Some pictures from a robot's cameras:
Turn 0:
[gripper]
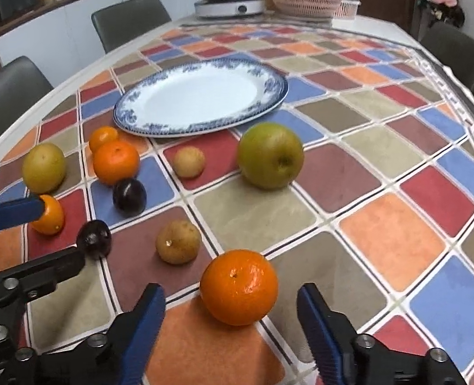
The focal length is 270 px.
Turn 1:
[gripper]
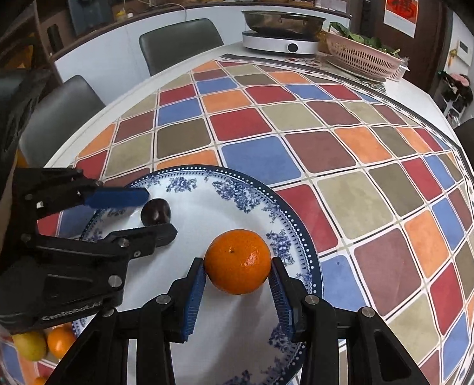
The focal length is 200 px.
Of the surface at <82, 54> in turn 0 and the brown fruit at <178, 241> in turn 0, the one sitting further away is the surface at <82, 54> in turn 0.
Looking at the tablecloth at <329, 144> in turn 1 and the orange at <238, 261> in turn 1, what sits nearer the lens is the orange.
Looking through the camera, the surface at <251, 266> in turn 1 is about 3.8in away.
